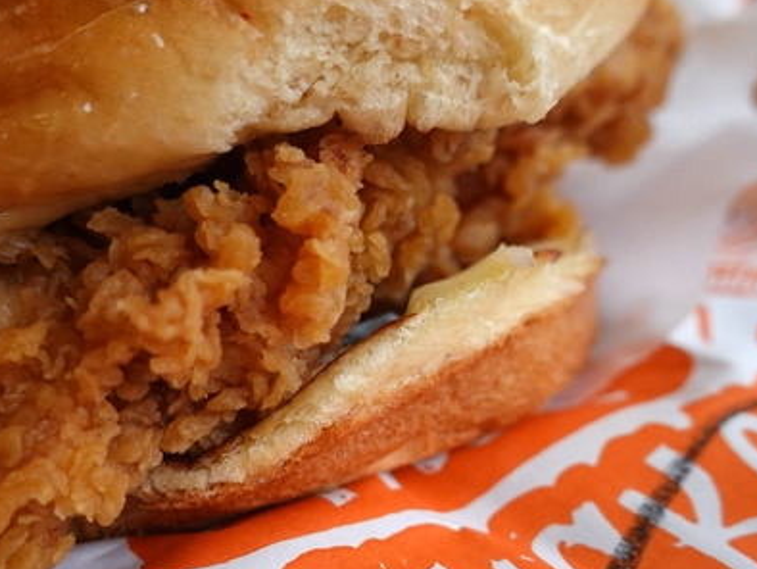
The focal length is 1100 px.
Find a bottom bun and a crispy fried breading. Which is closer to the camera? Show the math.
Bottom bun: at (398, 391), depth ≈ 14.0 cm
Crispy fried breading: at (156, 327), depth ≈ 11.7 cm
Compare the depths: 11.7 < 14.0
Closer to the camera: crispy fried breading
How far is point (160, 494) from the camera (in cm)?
13.1
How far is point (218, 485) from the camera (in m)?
0.131
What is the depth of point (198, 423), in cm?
13.1
